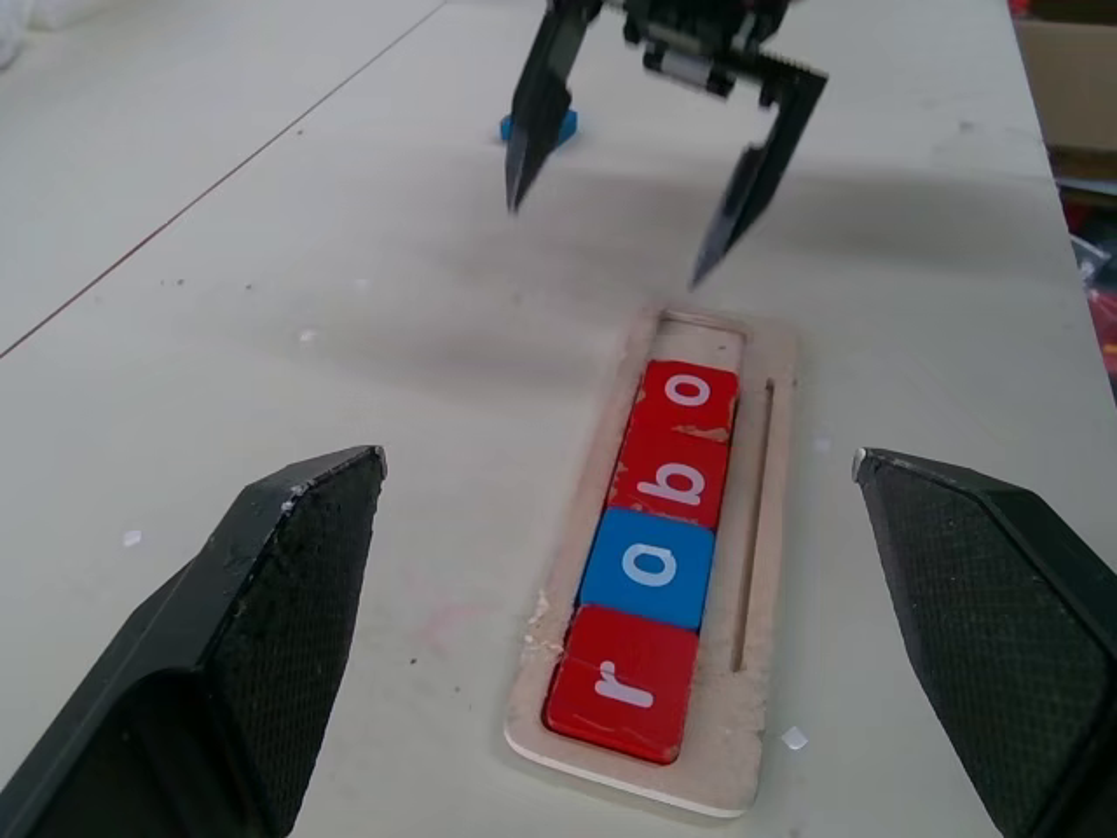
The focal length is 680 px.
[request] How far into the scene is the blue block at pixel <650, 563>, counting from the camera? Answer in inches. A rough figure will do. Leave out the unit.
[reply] 7
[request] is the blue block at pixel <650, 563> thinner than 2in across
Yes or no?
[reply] yes
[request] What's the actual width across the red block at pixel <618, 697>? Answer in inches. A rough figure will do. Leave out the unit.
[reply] 1
